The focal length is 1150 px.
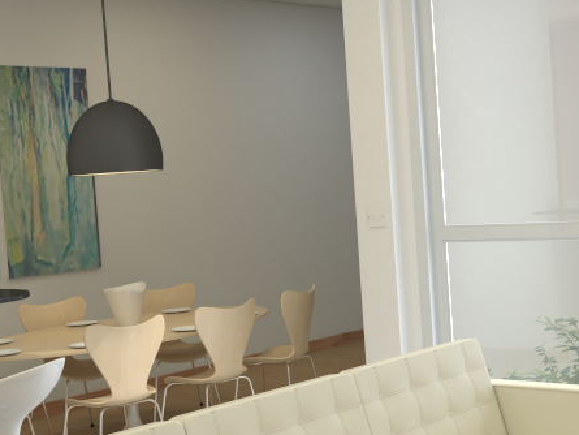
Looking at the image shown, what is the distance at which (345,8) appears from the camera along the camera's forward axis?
21.4 feet

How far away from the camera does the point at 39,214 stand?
8393mm

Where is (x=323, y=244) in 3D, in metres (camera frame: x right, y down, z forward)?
(0.32, 0.25, 10.79)

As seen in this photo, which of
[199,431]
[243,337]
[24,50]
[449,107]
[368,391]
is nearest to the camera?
[199,431]

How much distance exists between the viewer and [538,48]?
590 centimetres

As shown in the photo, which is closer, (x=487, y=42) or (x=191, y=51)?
(x=487, y=42)

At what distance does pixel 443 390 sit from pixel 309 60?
270 inches

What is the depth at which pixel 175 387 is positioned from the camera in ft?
30.3

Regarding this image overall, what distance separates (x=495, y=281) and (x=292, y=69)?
4808 mm

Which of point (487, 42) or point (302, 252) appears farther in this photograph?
point (302, 252)

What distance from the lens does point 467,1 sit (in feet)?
20.2

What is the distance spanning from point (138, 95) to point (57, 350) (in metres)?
3.19

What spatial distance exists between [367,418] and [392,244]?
2.63 meters

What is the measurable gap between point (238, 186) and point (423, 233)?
380 centimetres

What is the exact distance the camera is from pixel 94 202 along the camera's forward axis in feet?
28.8

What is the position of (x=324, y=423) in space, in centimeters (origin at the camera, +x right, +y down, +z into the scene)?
(11, 66, 369)

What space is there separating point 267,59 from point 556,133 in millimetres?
4800

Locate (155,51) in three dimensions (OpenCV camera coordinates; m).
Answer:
(-1.07, -1.33, 9.31)

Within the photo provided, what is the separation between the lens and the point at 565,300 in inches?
232

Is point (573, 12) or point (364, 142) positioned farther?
point (364, 142)

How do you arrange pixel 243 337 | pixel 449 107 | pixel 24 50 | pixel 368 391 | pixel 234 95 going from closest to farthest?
pixel 368 391, pixel 449 107, pixel 243 337, pixel 24 50, pixel 234 95

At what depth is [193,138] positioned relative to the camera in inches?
377

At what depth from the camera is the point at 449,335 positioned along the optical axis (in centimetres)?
637
